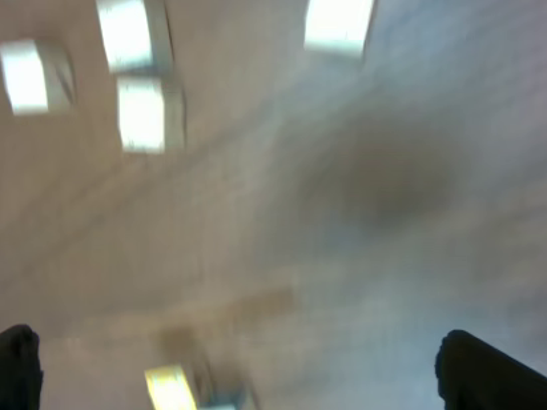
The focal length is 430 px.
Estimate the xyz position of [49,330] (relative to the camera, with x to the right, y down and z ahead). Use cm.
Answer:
(-17.9, 10.1, 33.7)

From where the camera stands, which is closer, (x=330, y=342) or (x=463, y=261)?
(x=463, y=261)

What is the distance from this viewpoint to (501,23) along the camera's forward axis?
219mm

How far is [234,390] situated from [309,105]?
19.9cm

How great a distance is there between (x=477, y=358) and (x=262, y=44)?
21.2 cm

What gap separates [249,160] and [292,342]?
0.121 metres

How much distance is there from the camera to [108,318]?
0.319 metres

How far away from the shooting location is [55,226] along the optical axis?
1.034ft

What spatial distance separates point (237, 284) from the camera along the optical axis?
11.25 inches

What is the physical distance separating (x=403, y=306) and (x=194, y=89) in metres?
0.183

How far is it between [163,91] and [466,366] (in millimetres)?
211

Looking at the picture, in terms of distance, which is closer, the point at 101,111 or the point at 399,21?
the point at 399,21

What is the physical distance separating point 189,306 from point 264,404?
8.4 centimetres

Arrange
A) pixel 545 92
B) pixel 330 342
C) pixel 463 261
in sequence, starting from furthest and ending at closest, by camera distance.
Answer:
pixel 330 342
pixel 463 261
pixel 545 92

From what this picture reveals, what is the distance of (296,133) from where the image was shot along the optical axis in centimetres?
25.6

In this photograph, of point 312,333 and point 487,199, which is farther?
point 312,333

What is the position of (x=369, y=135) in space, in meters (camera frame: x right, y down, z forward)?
(0.054, -0.040, 0.246)

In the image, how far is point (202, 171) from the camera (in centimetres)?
27.6

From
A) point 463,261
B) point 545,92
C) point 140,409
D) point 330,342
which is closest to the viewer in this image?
point 545,92

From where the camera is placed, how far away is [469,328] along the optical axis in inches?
10.00

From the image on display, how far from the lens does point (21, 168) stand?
0.313 metres

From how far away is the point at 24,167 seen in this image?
12.28 inches

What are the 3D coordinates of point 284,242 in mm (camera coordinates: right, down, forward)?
(6, 24, 272)
